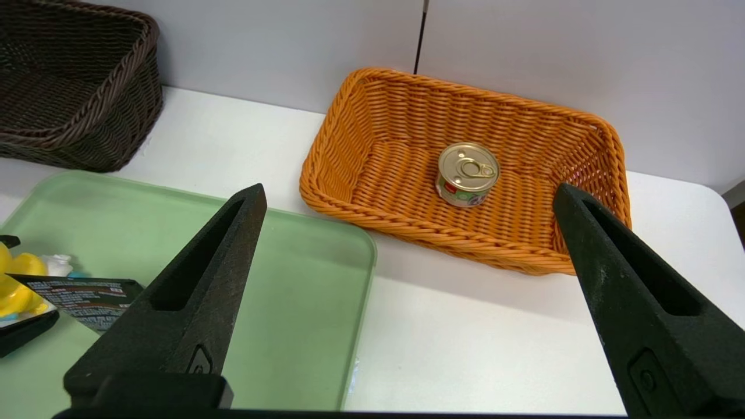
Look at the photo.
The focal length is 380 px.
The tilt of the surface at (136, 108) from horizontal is 75 degrees.
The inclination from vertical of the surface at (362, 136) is 19 degrees.
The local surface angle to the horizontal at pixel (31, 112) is 1 degree.
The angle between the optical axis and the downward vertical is 34 degrees.
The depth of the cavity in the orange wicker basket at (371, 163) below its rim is 0.077 m.
